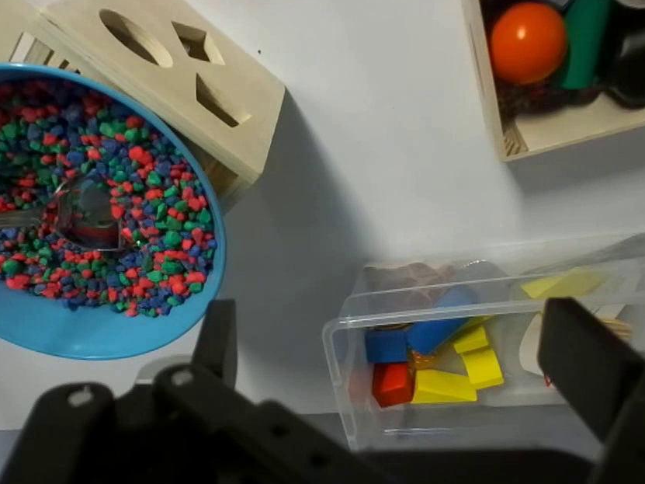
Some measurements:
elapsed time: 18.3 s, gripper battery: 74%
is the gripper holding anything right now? no, it doesn't look like there's anything between its fingers.
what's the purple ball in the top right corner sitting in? the ball is actually orange, and it's in a light wooden box or tray.
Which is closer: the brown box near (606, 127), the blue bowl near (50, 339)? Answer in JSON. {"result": "blue bowl"}
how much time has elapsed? 18.3 s
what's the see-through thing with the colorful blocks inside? a clear plastic bin
